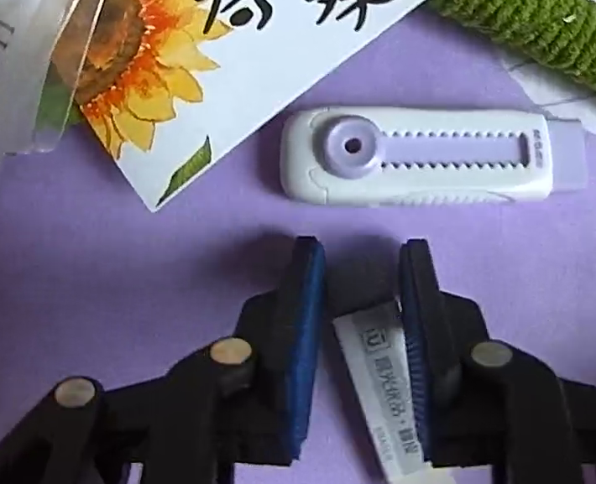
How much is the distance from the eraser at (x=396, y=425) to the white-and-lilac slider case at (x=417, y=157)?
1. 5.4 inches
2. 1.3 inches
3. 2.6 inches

3.

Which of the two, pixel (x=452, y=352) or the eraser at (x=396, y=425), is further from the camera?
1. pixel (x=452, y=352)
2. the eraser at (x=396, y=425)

2.

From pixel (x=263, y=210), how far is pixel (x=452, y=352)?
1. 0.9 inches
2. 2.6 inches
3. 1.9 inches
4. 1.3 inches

2.

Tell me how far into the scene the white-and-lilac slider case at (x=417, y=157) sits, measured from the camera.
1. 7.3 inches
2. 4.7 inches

2.

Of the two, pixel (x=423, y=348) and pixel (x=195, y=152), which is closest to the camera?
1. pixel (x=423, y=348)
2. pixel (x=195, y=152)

1.

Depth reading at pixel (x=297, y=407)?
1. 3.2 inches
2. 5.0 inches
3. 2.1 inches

1.

